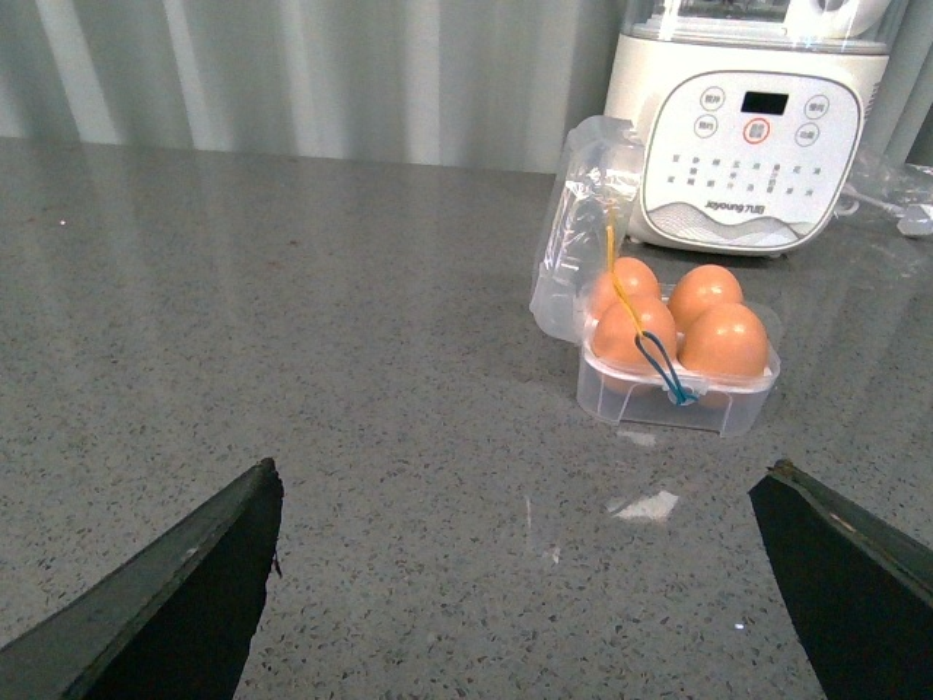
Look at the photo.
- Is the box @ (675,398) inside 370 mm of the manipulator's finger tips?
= Yes
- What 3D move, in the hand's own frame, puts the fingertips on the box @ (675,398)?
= 96 mm right, 93 mm down and 164 mm forward
